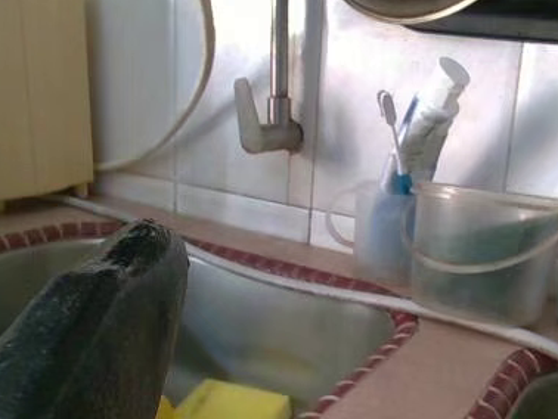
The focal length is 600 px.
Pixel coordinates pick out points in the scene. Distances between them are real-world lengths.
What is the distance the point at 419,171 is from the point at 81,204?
0.409 metres

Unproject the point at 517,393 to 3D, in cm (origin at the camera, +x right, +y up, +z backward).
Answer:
(14.3, -11.0, -34.3)

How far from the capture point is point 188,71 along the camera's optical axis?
666 mm

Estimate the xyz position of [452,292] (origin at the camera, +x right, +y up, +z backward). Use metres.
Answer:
(0.119, -0.057, -0.400)

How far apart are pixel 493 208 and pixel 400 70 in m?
0.189

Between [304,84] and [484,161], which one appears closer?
[484,161]

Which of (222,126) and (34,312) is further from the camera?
(222,126)

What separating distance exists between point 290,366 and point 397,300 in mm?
139

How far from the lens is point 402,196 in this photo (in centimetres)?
47.0

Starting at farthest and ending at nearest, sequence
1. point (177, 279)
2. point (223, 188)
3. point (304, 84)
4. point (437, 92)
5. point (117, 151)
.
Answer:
1. point (117, 151)
2. point (223, 188)
3. point (304, 84)
4. point (437, 92)
5. point (177, 279)

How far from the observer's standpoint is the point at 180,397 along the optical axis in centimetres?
58.1

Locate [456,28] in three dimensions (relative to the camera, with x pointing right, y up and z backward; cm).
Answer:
(14.4, 14.8, -47.5)

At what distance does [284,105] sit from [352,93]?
6.5cm

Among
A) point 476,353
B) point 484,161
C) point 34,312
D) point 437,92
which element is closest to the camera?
point 34,312

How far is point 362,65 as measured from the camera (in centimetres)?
54.4

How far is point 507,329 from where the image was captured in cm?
38.9

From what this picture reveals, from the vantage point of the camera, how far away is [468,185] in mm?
504

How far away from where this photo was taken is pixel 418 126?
1.431 ft

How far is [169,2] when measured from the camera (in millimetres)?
667

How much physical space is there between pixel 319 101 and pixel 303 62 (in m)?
0.041

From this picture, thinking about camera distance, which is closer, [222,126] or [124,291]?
[124,291]

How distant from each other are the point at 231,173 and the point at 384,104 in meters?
0.265

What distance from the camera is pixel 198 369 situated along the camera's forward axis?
23.40 inches
